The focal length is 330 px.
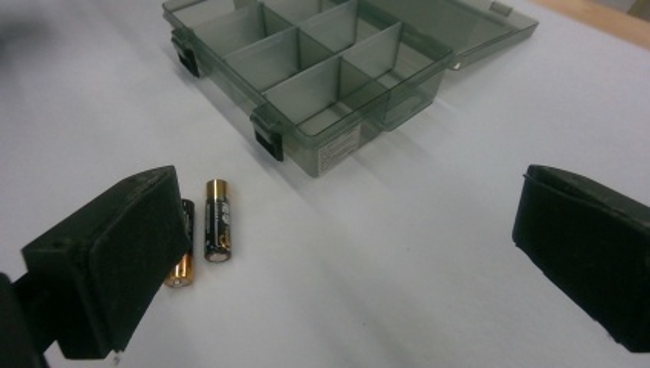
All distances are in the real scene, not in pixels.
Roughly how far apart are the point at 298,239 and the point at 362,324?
5.8 cm

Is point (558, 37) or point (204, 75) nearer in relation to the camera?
point (204, 75)

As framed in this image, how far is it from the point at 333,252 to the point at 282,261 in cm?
2.9

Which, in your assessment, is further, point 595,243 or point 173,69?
point 173,69

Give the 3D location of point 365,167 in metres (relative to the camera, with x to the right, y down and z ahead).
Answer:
(0.028, -0.011, 0.224)

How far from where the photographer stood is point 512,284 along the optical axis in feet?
0.579

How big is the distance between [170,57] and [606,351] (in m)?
0.358

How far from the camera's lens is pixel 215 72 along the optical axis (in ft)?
0.814

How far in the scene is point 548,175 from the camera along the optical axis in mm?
71

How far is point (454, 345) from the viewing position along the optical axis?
0.159 metres

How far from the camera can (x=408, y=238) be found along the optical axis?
0.635 feet

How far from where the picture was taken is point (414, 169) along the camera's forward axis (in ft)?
0.732

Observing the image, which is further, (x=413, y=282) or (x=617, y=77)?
(x=617, y=77)

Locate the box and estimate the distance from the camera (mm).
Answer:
(322, 69), 225 mm

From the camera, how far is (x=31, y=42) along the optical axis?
309 mm

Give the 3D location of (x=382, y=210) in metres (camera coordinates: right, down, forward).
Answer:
(0.035, 0.017, 0.204)

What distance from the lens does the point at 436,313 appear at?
6.63 inches

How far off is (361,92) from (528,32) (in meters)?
0.200
